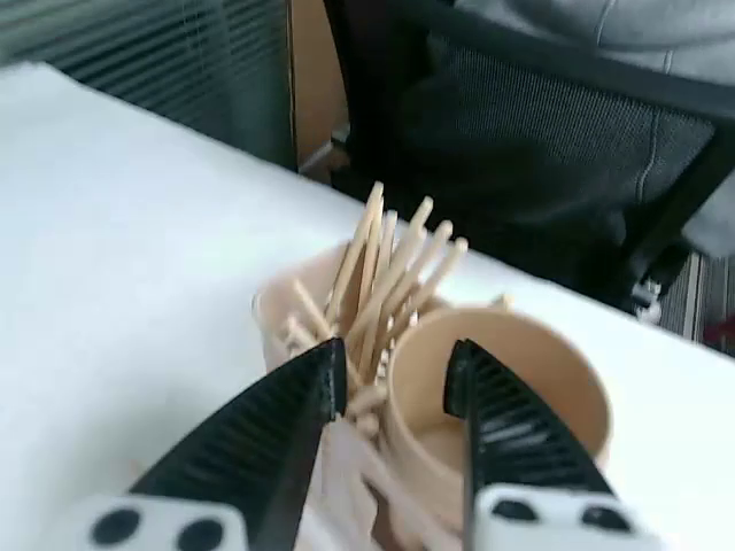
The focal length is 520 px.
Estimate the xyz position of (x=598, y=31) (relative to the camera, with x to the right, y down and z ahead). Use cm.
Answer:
(21.3, -21.2, 47.1)

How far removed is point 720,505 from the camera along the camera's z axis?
34.2 centimetres

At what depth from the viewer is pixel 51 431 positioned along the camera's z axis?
1.106 ft

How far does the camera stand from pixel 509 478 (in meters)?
0.084

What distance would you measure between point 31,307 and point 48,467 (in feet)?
0.435

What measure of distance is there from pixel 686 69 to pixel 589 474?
491 mm

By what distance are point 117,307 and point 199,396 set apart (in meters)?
0.105

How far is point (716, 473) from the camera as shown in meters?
0.356

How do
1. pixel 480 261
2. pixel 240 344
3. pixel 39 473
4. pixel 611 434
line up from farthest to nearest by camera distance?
1. pixel 480 261
2. pixel 240 344
3. pixel 39 473
4. pixel 611 434

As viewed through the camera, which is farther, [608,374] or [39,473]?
[608,374]

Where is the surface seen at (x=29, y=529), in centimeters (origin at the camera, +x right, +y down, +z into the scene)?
(-19.1, 15.1, 29.8)

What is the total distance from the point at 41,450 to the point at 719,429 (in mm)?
464

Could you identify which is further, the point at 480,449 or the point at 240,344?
the point at 240,344

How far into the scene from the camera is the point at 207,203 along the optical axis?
0.487 metres

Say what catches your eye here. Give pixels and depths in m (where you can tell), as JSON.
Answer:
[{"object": "chopsticks", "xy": [388, 265]}, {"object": "paper cup", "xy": [541, 372], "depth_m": 0.211}, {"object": "dark office chair", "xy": [541, 127]}]

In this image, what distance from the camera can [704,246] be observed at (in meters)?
0.513

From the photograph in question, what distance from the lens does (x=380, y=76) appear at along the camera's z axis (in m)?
0.563

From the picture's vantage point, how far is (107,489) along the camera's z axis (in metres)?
0.316
